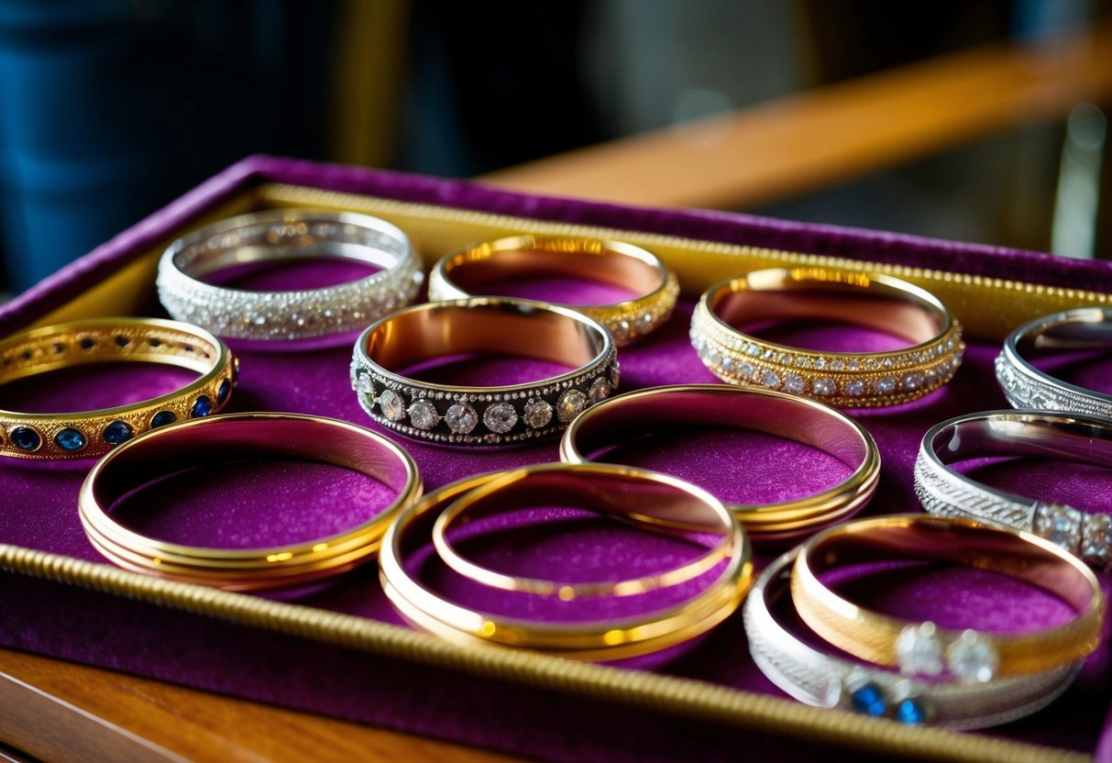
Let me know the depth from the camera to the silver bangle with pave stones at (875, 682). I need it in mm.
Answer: Approximately 342 millimeters
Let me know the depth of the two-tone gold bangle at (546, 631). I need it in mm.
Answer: Approximately 350 millimeters
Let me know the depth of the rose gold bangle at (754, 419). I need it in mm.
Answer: Approximately 438 millimeters
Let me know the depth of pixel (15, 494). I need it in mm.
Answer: Approximately 413 millimeters
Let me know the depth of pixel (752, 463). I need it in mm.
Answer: Approximately 427 millimeters
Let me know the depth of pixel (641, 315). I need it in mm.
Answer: Approximately 470 millimeters
